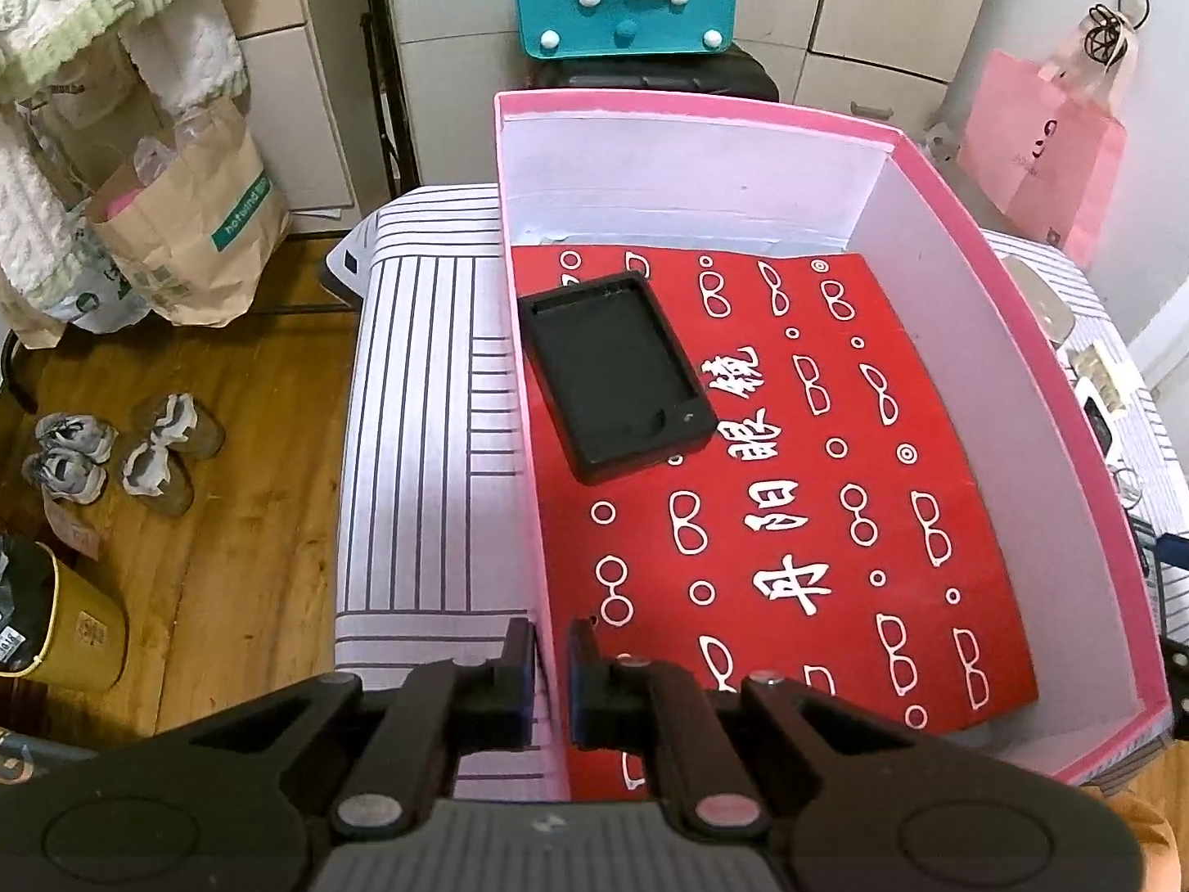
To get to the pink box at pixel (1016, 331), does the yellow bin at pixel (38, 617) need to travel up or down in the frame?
up
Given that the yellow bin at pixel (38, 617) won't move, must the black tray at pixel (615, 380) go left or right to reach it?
left
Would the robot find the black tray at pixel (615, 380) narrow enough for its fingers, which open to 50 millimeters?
No.
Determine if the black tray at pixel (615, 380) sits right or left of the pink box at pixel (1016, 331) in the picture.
left
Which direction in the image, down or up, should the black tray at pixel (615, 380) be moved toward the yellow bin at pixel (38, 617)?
down
